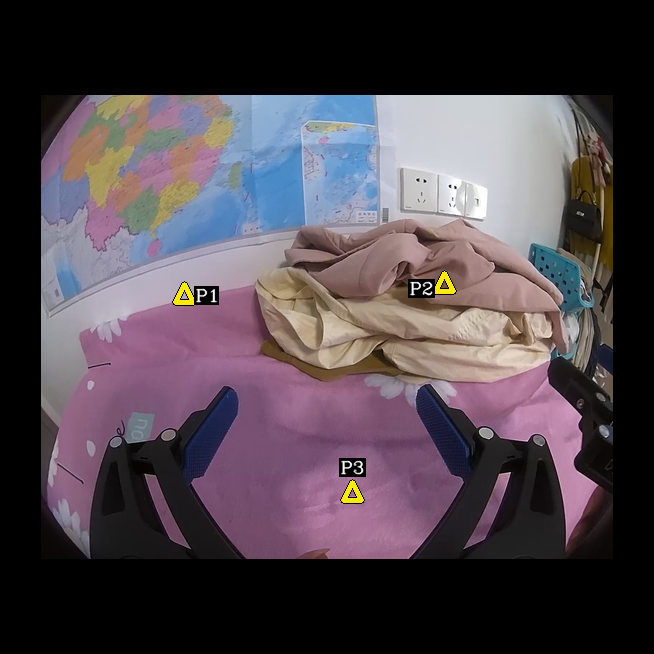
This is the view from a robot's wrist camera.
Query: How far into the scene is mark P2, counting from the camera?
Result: 6.3 inches.
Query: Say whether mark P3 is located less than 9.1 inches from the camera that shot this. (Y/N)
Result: Y.
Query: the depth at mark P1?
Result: 12.3 inches.
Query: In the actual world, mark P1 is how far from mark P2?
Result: 14.7 inches.
